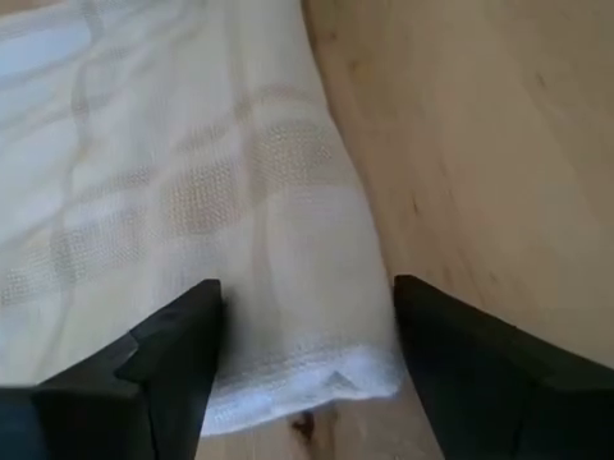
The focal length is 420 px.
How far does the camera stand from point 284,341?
93 mm

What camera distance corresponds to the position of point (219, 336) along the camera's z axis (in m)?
0.097

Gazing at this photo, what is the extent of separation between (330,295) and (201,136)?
6.7 centimetres

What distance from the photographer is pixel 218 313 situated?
3.69 inches

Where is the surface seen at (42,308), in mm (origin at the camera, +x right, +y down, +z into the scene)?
(-87, 26, 127)

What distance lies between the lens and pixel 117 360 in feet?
0.195

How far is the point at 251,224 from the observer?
0.110 m

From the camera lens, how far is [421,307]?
0.300 ft

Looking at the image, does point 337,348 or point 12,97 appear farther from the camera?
point 12,97

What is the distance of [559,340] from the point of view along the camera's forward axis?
0.091 meters

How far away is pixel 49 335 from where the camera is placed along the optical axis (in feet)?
0.406

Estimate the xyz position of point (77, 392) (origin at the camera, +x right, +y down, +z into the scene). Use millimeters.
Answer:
(-22, 16, 37)

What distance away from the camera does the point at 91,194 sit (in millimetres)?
134

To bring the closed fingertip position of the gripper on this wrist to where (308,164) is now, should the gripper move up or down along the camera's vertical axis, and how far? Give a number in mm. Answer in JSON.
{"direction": "up", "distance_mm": 36}

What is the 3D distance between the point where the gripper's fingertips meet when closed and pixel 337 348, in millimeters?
22

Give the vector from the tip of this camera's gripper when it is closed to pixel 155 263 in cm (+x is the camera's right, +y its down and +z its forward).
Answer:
(-4.4, -0.9, 0.7)

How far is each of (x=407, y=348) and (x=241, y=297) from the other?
4.1cm

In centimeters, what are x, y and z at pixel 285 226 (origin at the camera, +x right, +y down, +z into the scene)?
(-0.6, -0.1, 10.4)

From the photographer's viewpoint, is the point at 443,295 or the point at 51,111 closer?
the point at 443,295

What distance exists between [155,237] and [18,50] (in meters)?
0.125

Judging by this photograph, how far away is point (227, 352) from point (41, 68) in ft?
0.509

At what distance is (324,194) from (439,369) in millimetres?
48

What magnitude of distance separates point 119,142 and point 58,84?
53mm

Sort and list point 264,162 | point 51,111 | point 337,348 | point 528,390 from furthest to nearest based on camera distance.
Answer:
point 51,111
point 264,162
point 337,348
point 528,390

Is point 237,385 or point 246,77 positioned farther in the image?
point 246,77

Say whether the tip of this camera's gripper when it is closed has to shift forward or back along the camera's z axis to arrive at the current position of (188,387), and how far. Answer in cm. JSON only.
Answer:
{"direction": "back", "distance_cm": 3.6}

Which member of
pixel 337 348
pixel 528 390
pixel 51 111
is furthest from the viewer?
pixel 51 111
